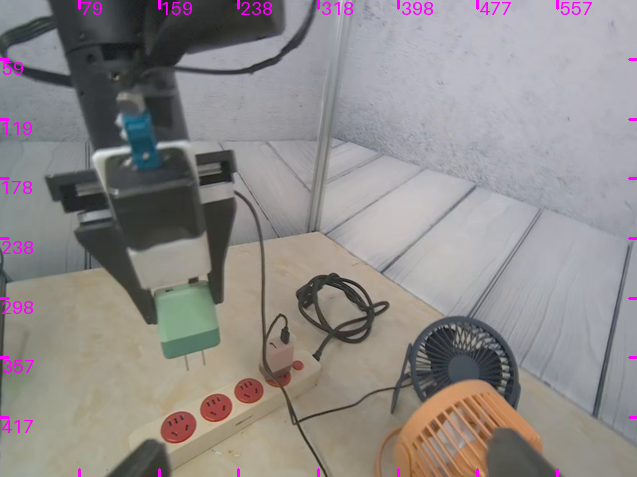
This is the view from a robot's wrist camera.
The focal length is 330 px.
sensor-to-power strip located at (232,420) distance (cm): 37.2
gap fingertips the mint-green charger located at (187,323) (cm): 15.6
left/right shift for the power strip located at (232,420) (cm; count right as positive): -9.1
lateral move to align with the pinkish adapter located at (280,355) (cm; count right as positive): -4.0
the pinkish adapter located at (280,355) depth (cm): 41.6
